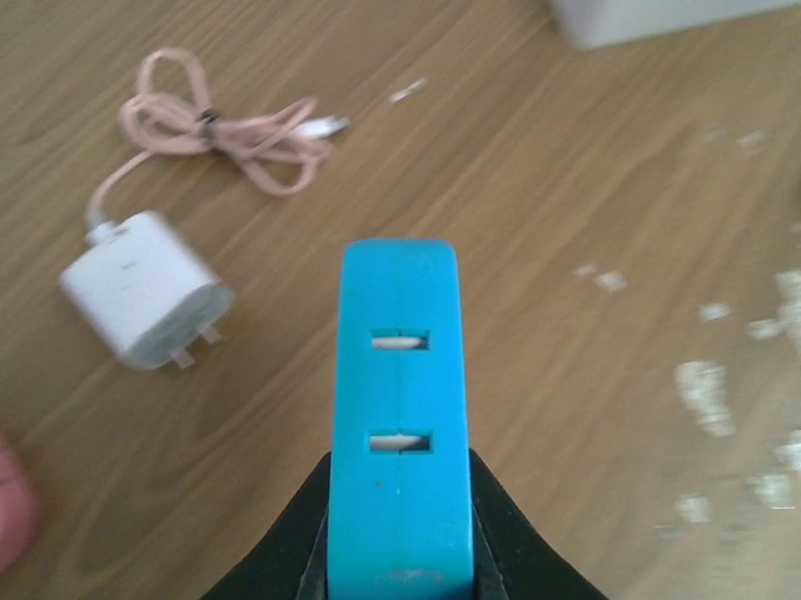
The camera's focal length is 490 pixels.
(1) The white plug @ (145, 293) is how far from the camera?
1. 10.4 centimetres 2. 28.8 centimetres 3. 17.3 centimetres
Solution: 3. 17.3 centimetres
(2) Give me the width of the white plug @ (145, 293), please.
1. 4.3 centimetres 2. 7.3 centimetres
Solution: 1. 4.3 centimetres
